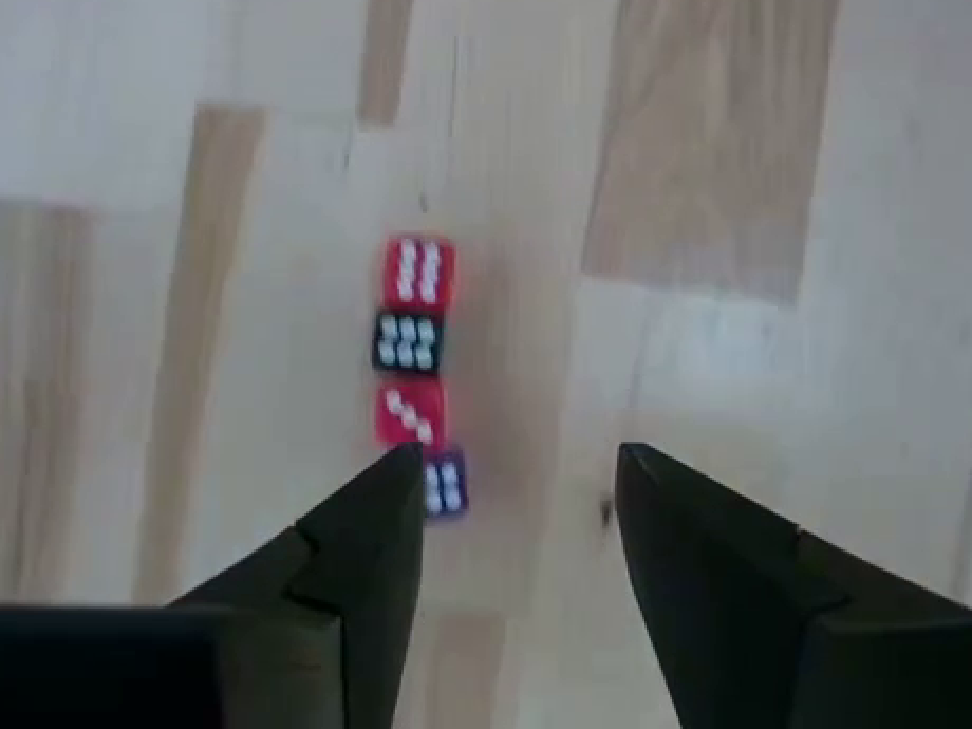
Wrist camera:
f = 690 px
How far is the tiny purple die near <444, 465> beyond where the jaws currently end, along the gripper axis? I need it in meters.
Roughly 0.026 meters.
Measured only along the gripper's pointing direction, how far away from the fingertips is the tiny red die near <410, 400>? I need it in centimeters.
Roughly 2.9 centimeters.
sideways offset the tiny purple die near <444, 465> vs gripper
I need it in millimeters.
Left 14 millimeters.
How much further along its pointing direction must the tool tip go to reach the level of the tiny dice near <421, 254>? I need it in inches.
Roughly 1.5 inches.
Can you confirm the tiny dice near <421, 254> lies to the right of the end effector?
No.
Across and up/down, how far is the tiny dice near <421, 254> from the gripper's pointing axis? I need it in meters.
Left 0.019 meters, then up 0.026 meters.
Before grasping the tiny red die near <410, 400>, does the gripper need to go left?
Yes.
